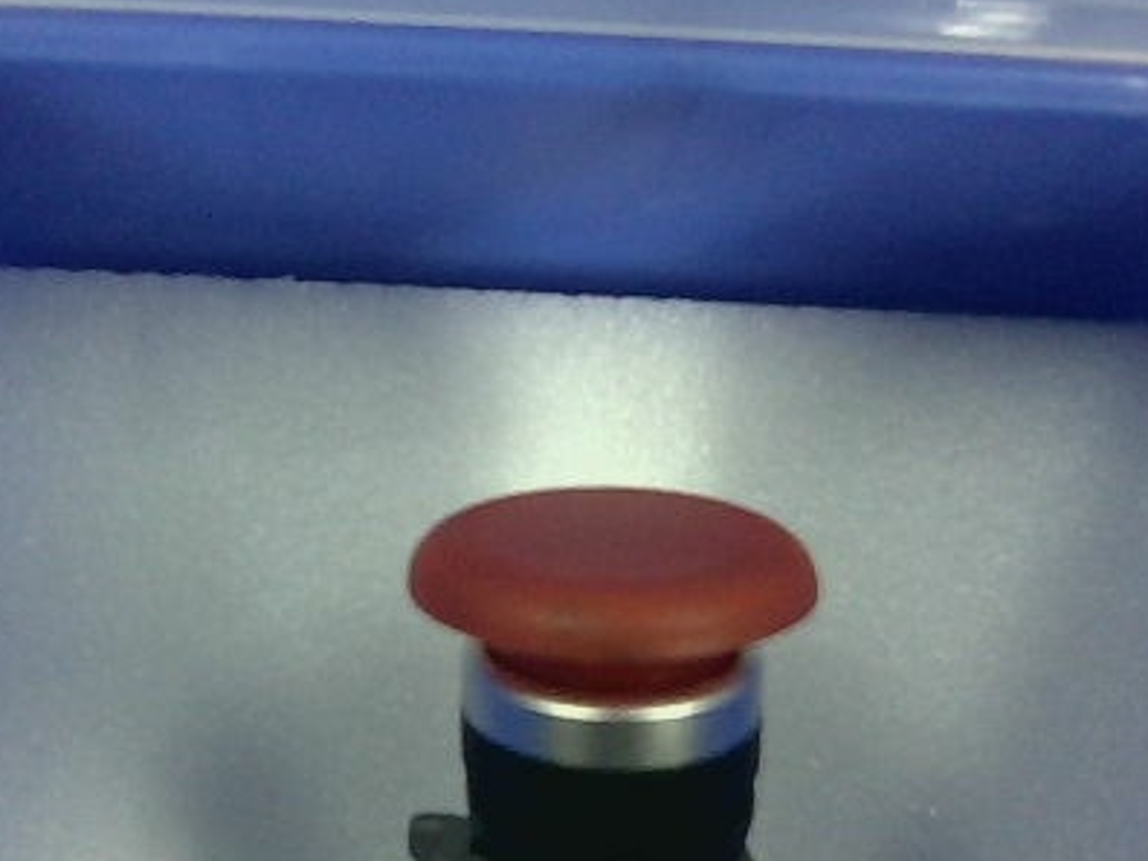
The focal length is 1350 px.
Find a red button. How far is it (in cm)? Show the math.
Pixel: (595, 589)
Opposite edges: (413, 592), (816, 592)
Apparent span = 816 - 413 = 403 px
Actual span ≈ 4.1 cm
Depth = focal length · actual span / apparent span = 1350 · 4.1 / 403 = 13.7 cm
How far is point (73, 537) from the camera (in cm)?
16.9
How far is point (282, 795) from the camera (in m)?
0.174
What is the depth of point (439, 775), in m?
0.175
